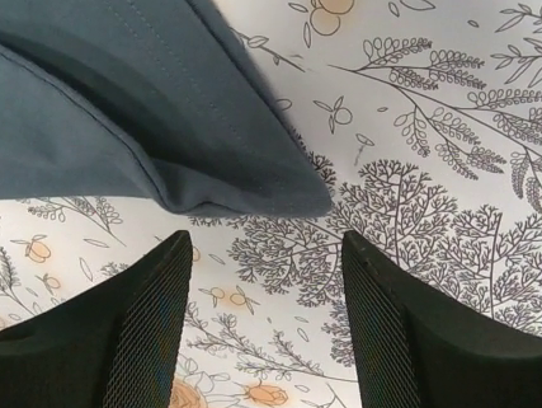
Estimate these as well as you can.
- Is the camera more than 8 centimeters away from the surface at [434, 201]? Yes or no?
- Yes.
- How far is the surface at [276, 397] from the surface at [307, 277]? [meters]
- 0.086 meters.
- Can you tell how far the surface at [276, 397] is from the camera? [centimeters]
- 25.4 centimeters.
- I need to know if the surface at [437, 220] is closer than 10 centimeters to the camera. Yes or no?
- No.
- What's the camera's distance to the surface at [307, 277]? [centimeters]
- 20.1 centimeters.
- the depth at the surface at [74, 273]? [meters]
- 0.226 meters.
